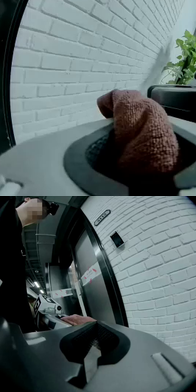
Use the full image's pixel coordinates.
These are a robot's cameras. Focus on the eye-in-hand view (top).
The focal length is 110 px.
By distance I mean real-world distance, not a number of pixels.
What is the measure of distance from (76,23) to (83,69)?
0.693ft

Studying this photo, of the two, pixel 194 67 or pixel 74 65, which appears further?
pixel 194 67

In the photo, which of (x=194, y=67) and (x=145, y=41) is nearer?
(x=145, y=41)

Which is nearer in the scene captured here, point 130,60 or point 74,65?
point 74,65

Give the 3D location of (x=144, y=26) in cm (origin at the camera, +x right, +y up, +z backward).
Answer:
(29.4, 49.7, -61.6)

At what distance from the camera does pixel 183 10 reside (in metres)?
0.861

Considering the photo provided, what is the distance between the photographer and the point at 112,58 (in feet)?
2.047

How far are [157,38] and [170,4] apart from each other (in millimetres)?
383

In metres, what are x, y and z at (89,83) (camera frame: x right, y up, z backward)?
(-0.047, 0.079, -0.620)

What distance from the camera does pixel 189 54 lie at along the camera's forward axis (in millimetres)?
991

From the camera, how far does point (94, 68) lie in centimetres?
58.0

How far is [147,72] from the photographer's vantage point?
1.060 metres

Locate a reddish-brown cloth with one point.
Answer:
(139, 128)

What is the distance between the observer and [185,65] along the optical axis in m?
1.074

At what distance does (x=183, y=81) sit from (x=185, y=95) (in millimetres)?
1314

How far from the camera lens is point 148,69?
40.81 inches

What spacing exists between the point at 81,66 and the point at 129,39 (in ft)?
1.155

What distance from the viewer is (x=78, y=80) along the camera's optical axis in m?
0.564
